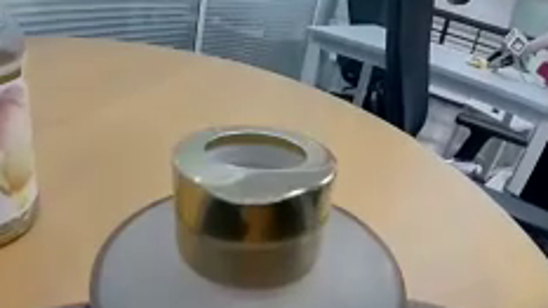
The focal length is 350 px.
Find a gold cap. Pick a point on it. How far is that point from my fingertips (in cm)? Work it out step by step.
Where the fingertips would meet: pixel (268, 293), depth ≈ 11.0 cm
Gold cap: pixel (252, 191), depth ≈ 4.9 cm
Ahead = object depth − fingertip depth = 4.9 − 11.0 = -6.1 cm
Right of the fingertips ≈ -0.7 cm
Down from the fingertips ≈ -4.5 cm
Distance = √(ahead² + right² + down²) = √((-6.1)² + (-0.7)² + (-4.5)²) = 7.6 cm
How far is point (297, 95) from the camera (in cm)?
55.9
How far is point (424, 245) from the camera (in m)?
0.26
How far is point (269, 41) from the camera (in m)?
1.74
